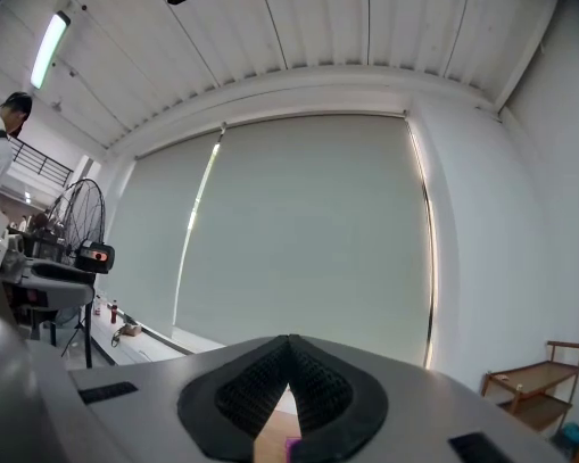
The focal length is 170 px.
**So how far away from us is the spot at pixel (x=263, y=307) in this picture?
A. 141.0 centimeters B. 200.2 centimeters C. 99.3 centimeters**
C

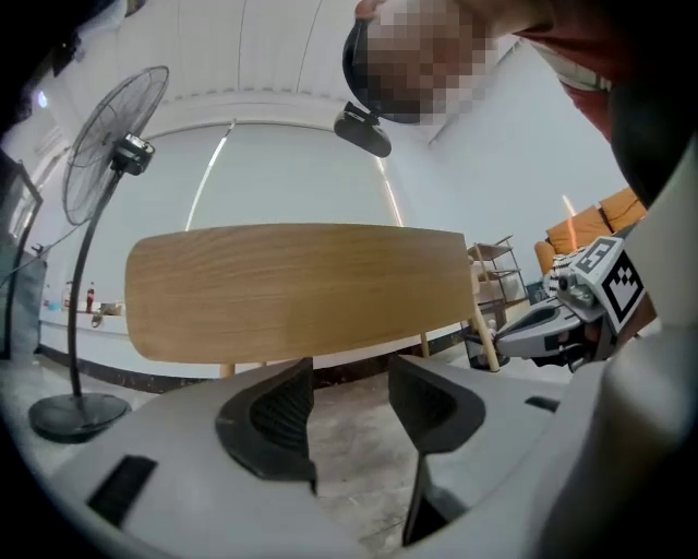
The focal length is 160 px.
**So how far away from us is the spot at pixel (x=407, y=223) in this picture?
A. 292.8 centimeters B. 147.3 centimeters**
B

